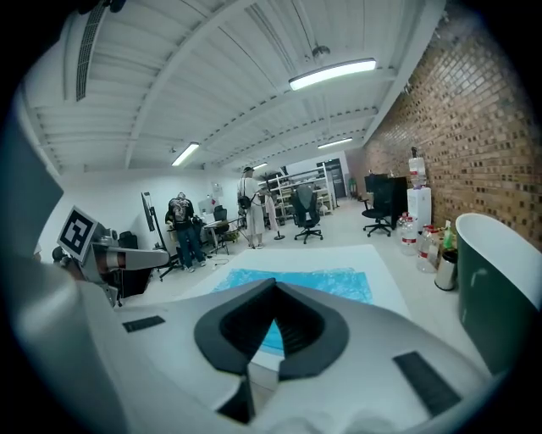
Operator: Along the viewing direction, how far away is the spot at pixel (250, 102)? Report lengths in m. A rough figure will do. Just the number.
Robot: 1.82
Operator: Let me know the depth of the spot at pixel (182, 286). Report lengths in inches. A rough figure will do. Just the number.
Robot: 64
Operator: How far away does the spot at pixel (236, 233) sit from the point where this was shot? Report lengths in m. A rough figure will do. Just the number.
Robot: 4.07
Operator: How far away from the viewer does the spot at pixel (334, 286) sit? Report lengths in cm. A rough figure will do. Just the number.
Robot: 37
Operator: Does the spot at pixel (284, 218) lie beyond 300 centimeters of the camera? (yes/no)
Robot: Yes
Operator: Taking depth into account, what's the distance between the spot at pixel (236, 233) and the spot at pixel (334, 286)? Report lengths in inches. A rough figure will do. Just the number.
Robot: 156
